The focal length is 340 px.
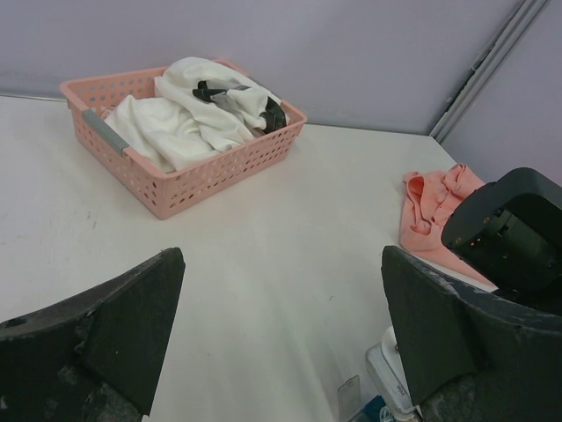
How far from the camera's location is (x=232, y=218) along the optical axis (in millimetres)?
473

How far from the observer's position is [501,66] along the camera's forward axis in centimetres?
76.6

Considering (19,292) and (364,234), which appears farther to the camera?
(364,234)

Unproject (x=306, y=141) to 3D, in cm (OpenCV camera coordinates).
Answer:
(5.0, -13.6, 67.0)

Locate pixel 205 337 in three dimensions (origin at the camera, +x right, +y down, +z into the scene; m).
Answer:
(-0.077, 0.128, 0.348)

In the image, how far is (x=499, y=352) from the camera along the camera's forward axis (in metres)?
0.067

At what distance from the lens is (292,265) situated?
17.60 inches

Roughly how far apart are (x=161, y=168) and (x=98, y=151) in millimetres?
98

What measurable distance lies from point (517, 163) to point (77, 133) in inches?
33.53

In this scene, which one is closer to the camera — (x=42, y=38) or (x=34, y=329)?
(x=34, y=329)

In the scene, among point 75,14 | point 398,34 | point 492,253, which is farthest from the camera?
point 398,34

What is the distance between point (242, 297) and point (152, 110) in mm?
294

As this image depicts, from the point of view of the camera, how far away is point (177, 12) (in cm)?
52.7

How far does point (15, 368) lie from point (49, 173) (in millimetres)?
454

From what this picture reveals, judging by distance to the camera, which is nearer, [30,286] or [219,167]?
[30,286]

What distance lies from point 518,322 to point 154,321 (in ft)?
0.338

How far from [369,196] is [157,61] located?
42.9cm

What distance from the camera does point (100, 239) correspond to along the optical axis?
15.32 inches

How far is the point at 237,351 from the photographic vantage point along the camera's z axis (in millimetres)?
348

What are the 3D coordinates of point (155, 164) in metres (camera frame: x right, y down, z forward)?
(-0.157, -0.058, 0.429)

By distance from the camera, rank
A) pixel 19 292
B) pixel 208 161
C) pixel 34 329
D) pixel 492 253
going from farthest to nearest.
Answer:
1. pixel 208 161
2. pixel 19 292
3. pixel 492 253
4. pixel 34 329

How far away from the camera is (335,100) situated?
75.4cm

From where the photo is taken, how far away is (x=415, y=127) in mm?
896
